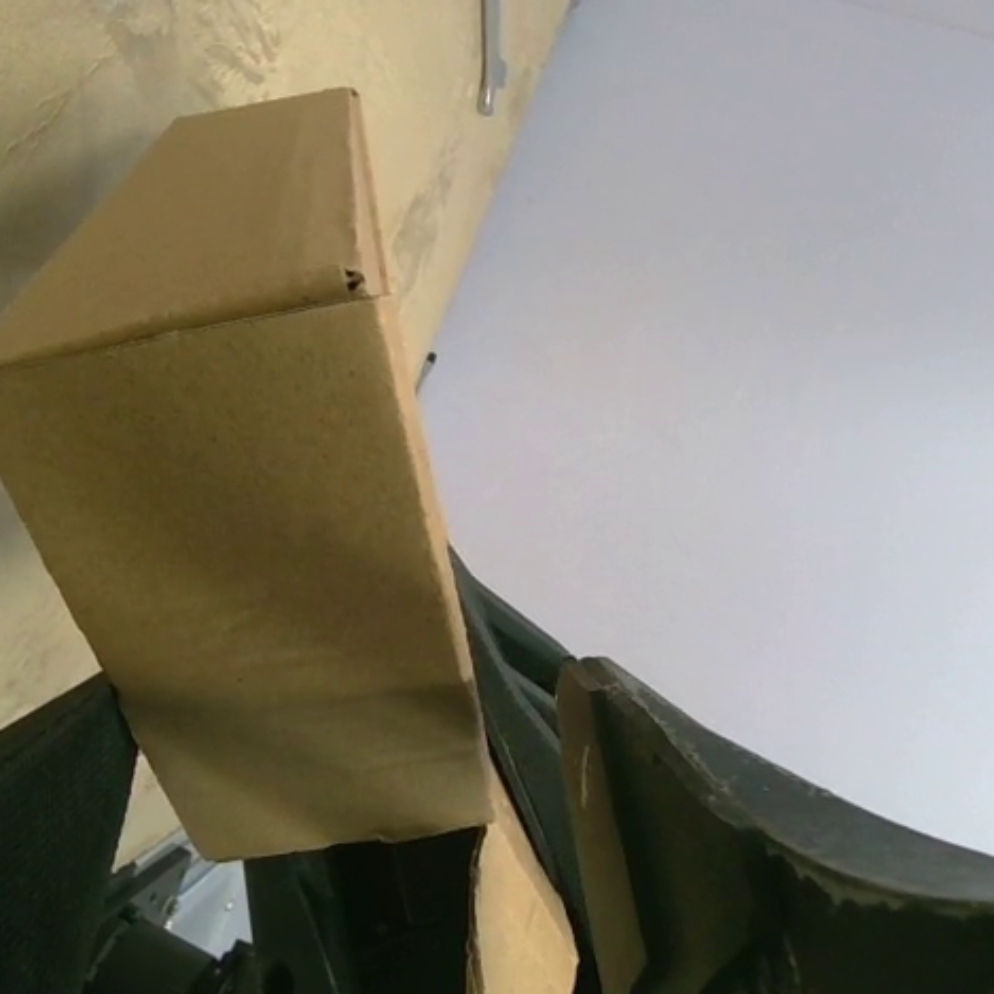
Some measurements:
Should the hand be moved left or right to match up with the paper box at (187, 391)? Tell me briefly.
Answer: The paper box at (187, 391) is positioned to the gripper's left.
